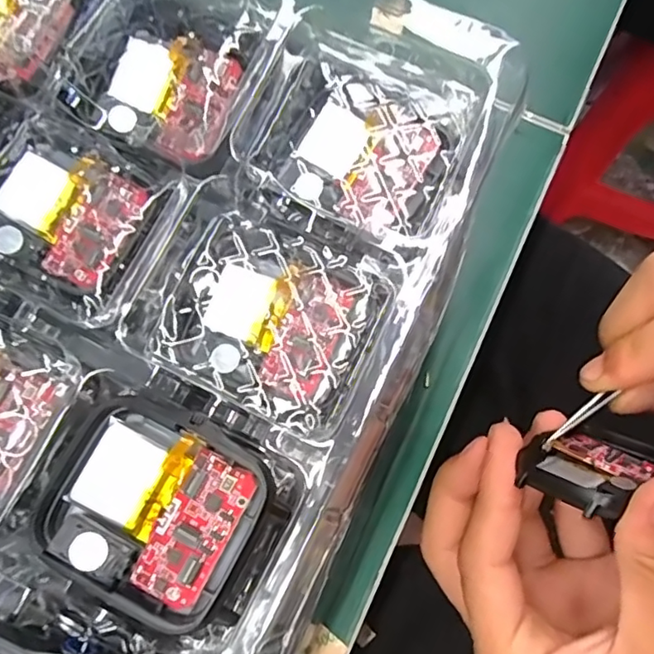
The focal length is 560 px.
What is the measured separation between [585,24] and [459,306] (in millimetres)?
163

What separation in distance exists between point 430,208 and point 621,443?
113 millimetres

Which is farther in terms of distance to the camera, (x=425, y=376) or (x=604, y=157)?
(x=604, y=157)

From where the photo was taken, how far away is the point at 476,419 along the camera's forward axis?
1.974 feet

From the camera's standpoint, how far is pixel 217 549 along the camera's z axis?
0.11 meters

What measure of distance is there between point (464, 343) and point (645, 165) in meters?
1.09

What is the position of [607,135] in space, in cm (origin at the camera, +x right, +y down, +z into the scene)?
(42.4, -28.7, 85.2)

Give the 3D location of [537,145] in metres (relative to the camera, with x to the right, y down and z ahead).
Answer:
(0.095, -0.081, 0.253)

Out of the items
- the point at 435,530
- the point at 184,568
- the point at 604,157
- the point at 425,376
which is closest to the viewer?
the point at 184,568

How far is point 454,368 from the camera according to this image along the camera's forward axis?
8.95 inches

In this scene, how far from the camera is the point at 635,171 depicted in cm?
108.6

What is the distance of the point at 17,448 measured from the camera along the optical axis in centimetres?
12.5

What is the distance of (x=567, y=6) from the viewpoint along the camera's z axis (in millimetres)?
278

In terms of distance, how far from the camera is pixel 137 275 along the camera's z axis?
0.445 feet

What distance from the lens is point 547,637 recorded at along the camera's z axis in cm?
16.8

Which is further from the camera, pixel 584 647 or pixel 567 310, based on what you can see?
pixel 567 310

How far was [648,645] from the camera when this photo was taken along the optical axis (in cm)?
14.8

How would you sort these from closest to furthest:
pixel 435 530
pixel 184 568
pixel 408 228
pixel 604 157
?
pixel 184 568 → pixel 408 228 → pixel 435 530 → pixel 604 157

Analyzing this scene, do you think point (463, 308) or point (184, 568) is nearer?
point (184, 568)

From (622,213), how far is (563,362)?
51.9 cm

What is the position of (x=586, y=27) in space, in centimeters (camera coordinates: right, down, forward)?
(12.7, -14.5, 27.9)

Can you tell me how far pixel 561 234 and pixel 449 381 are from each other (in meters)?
0.39
